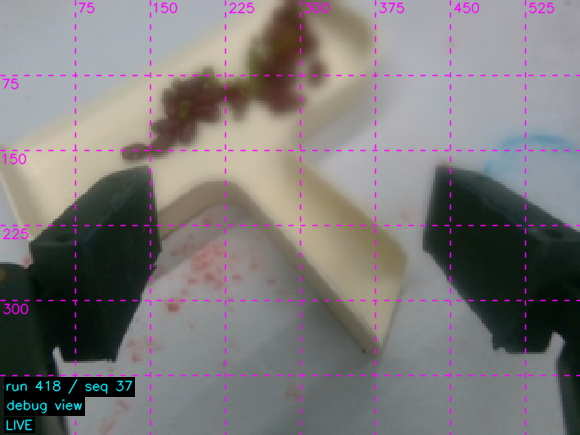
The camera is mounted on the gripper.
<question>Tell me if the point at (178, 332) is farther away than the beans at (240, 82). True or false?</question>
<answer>False</answer>
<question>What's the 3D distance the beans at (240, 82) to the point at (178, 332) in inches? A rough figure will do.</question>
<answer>5</answer>
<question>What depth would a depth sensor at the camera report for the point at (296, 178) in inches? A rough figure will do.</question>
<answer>7</answer>
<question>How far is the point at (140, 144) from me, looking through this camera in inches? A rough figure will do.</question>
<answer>7</answer>
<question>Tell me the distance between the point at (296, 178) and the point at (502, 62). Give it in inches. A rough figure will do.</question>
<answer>4</answer>
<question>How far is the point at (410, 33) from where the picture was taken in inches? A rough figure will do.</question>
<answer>8</answer>
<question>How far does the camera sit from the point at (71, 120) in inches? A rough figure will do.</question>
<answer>8</answer>
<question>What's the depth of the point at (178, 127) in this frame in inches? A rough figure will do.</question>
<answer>7</answer>
